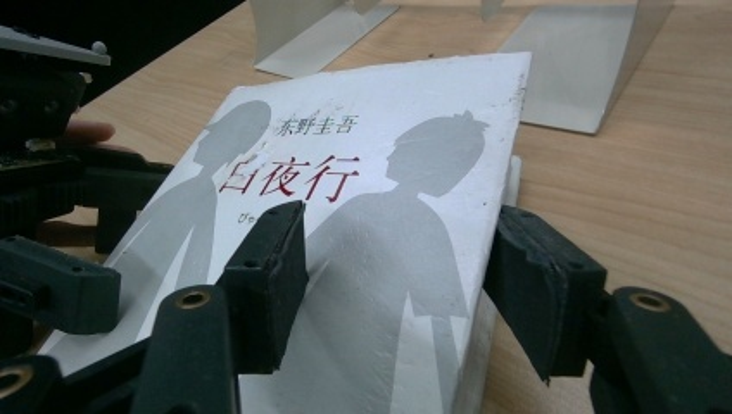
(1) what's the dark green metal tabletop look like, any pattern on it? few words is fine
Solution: It's light brown with wood grain, not green metal.
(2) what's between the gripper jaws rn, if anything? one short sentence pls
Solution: The right-hand gripper has a white book between its jaws.
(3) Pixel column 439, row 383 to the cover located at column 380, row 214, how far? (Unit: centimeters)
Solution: 4.7
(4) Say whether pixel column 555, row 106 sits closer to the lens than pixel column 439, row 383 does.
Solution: Nope.
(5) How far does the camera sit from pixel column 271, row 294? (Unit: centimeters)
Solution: 6.9
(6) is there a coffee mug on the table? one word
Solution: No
